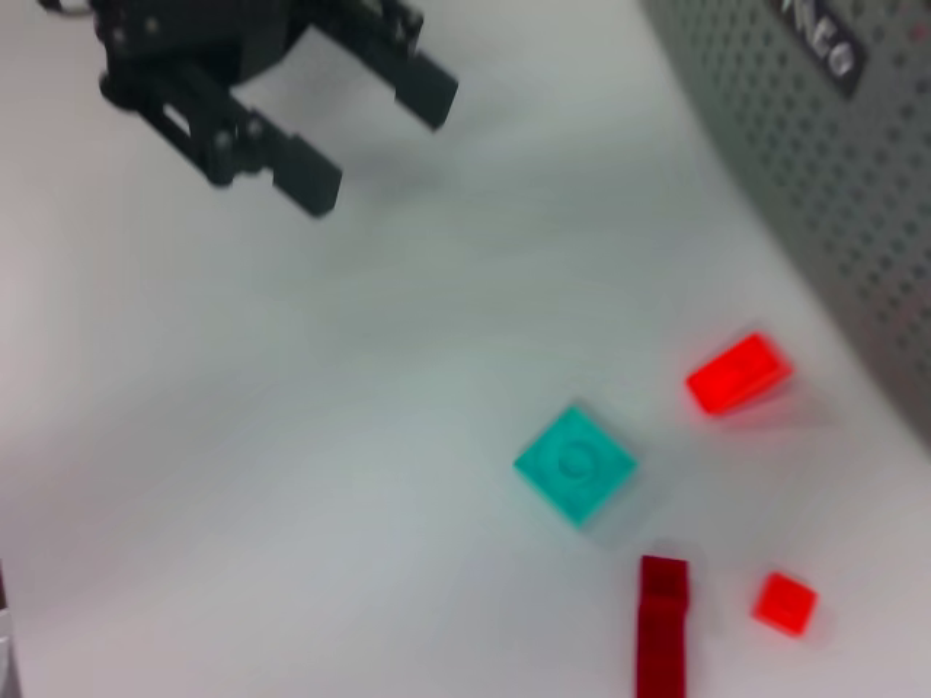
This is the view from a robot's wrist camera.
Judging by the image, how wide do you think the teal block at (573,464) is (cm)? 3.2 centimeters, roughly.
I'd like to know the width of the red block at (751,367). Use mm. Something like 18 millimeters.
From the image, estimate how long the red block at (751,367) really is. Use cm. That's around 3.2 centimeters.
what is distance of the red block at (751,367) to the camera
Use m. Close to 0.314 meters.
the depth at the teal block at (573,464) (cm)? The camera is 31.4 centimeters from the teal block at (573,464).
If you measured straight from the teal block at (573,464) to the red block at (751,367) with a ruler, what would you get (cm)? Roughly 7.2 centimeters in a straight line.
